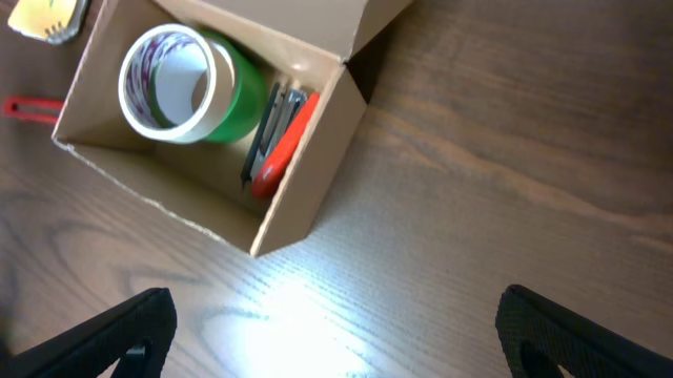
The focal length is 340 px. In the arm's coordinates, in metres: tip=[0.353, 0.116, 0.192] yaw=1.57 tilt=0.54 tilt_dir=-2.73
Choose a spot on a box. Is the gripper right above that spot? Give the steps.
Box: at (300, 36)
Where the gripper would land: (389, 242)
Gap right in the picture ≈ -0.046 m
Gap up in the picture ≈ 0.134 m
Picture right, in the arm's axes = (cos(yaw), sin(yaw)) = (cos(1.57), sin(1.57)) = (0.001, 1.000)
Picture up, in the arm's axes = (-sin(yaw), cos(yaw)) = (-1.000, 0.001)
Move = gap right · picture right + gap up · picture up = -0.046 · (0.001, 1.000) + 0.134 · (-1.000, 0.001) = (-0.134, -0.046) m
Goal = tip + move = (0.353, 0.116) + (-0.134, -0.046) = (0.219, 0.070) m
Length of the move = √((-0.134)² + (-0.046)²) = 0.142 m
Lined up (within 0.02 m)? 0.142 ≥ 0.02, so no
